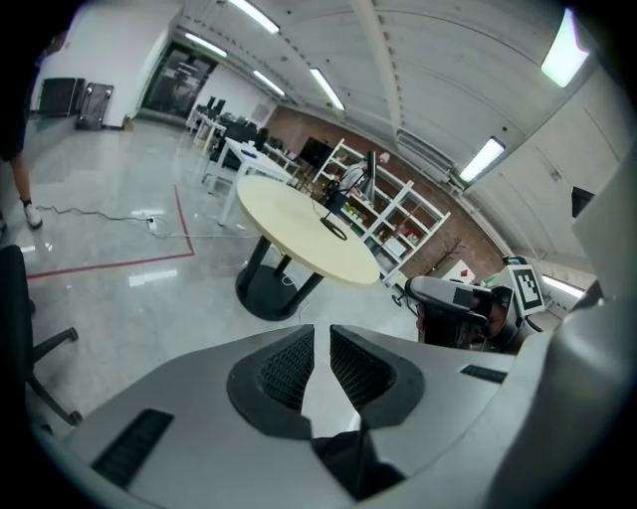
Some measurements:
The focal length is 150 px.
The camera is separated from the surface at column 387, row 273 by 315 cm.
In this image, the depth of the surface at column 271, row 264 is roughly 144 cm.
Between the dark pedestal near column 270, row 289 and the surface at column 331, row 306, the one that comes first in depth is the dark pedestal near column 270, row 289.
